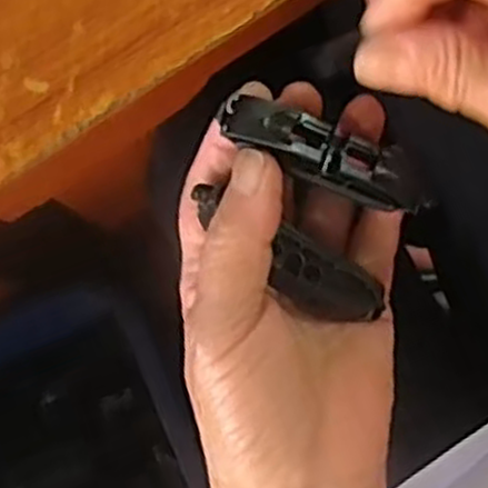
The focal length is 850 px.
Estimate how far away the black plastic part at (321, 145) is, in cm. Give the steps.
Endpoints: (217, 116), (427, 201)
True span ≈ 7.8 cm
Span in pixels = √((427 - 217)² + (201 - 116)²) = 227 px
Distance = focal length × true span / span in pixels = 850 × 7.8 / 227 = 29.2 cm
